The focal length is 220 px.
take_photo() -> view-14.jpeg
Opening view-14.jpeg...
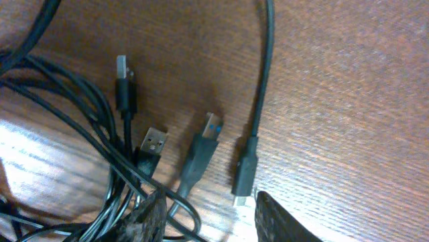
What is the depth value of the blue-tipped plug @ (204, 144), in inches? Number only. 4.7
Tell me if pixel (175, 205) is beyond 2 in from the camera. yes
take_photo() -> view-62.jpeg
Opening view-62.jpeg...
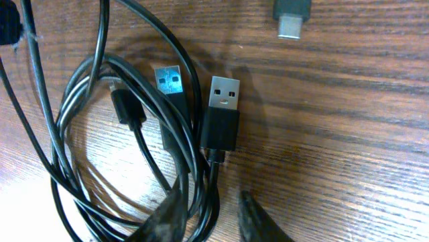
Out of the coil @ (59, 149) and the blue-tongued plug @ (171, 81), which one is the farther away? coil
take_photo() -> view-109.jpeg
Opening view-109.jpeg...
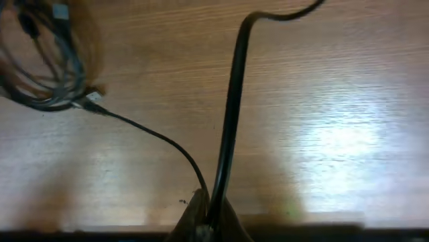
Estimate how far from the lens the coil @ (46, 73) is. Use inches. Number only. 9.5
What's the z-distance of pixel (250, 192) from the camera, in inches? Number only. 11.3
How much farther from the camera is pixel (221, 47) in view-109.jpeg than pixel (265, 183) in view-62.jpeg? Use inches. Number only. 4.7
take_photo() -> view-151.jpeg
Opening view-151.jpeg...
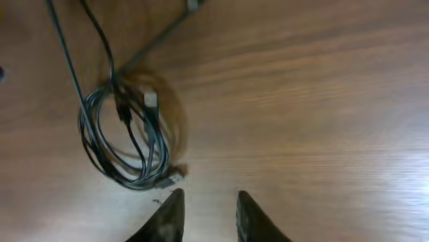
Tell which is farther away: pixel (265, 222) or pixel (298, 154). pixel (298, 154)
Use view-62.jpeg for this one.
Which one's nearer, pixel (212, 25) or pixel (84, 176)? pixel (212, 25)
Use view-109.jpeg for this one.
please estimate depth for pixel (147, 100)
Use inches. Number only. 9.6
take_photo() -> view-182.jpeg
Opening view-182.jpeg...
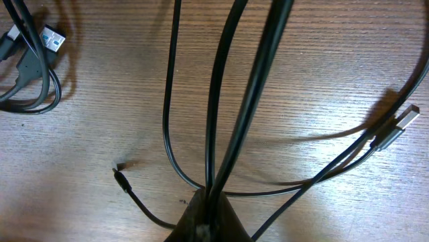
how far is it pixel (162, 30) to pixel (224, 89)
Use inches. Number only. 2.1
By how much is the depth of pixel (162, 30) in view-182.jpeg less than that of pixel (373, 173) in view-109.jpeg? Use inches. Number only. 4.9
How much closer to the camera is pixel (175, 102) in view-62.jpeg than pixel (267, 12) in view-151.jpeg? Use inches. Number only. 2.4
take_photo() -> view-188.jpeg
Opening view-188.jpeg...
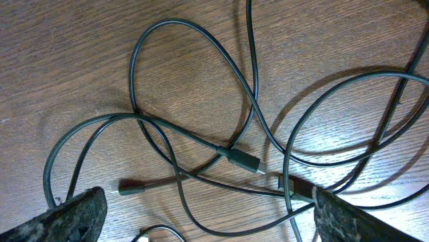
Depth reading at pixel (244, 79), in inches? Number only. 6.3
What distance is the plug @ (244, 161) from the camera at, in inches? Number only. 6.8
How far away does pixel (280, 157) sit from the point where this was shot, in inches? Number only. 7.2
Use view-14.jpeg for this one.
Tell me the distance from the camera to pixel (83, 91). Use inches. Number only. 4.9
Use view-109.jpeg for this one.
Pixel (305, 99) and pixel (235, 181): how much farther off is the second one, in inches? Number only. 2.1
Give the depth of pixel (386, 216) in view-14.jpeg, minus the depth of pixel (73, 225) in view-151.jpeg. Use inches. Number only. -8.8
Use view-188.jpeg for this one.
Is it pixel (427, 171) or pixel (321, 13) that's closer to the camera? pixel (321, 13)
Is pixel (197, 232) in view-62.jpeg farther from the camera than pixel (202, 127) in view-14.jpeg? no
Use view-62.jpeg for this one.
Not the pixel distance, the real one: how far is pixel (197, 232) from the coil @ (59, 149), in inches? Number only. 4.2
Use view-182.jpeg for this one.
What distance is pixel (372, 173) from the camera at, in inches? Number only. 6.5
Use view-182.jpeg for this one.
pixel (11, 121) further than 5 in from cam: yes
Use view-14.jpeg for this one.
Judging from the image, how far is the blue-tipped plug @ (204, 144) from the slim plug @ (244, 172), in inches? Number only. 1.1
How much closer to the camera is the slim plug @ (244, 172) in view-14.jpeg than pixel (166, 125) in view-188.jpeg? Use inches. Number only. 2.0
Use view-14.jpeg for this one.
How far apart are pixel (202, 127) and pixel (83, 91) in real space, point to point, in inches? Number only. 2.8
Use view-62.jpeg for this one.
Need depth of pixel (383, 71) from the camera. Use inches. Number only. 2.8
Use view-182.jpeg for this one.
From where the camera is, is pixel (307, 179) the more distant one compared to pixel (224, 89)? yes
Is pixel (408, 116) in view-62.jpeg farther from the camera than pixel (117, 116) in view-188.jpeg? no
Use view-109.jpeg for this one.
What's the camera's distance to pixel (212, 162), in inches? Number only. 10.7
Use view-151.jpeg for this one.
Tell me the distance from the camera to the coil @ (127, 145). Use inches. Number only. 9.8
